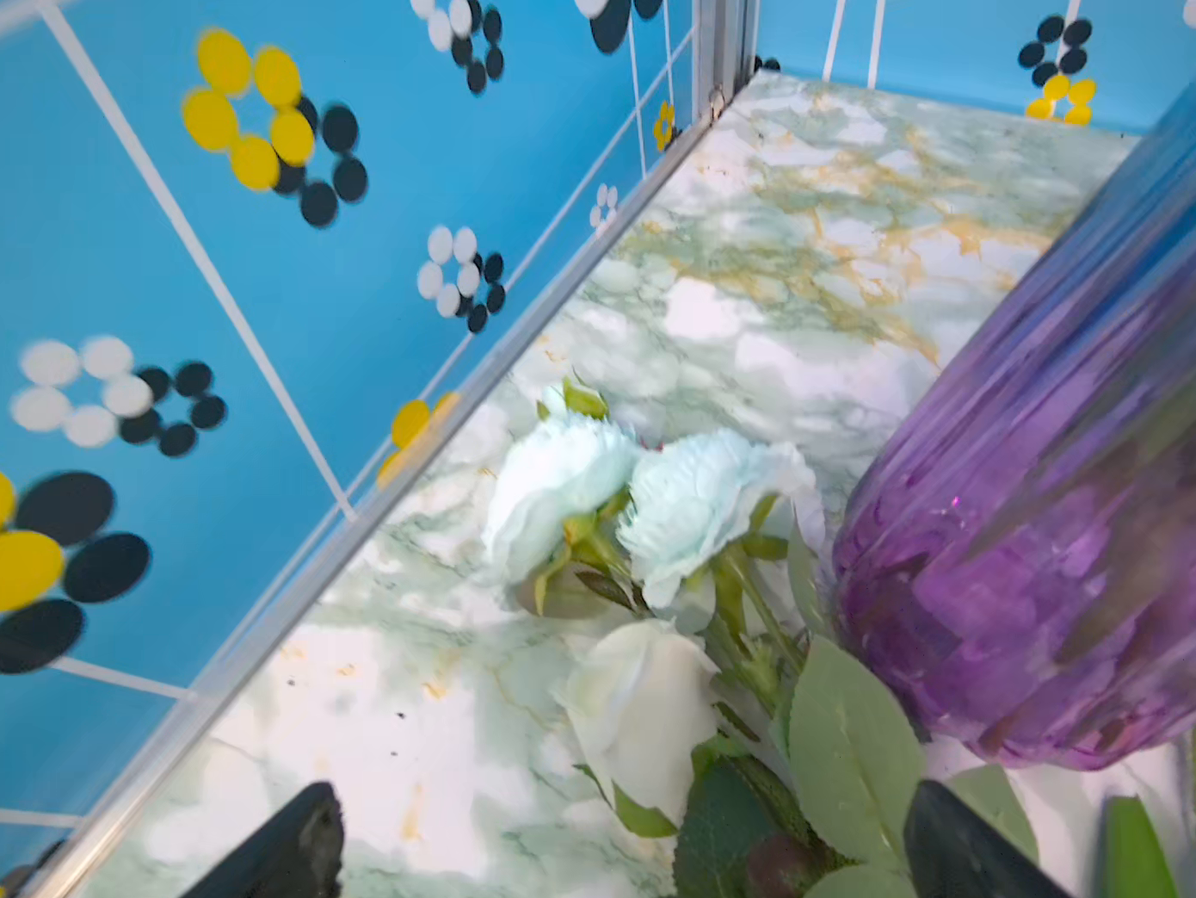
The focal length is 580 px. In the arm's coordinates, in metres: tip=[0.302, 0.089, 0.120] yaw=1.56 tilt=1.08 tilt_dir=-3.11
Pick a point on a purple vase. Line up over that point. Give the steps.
Purple vase: at (1098, 536)
Where the gripper would land: (639, 860)
Gap right in the image ≈ 0.100 m
Gap up in the image ≈ 0.047 m
Image right, in the arm's axes = (cos(yaw), sin(yaw)) = (cos(1.56), sin(1.56)) = (0.011, 1.000)
Image up, in the arm's axes = (-sin(yaw), cos(yaw)) = (-1.000, 0.011)
Move = gap right × image right + gap up × image up = 0.100 × (0.011, 1.000) + 0.047 × (-1.000, 0.011) = (-0.046, 0.101) m
Goal = tip + move = (0.302, 0.089) + (-0.046, 0.101) = (0.256, 0.190) m
Distance to move = √((-0.046)² + 0.101²) = 0.111 m
Lined up before the move (within 0.02 m)? 0.111 ≥ 0.02, so no
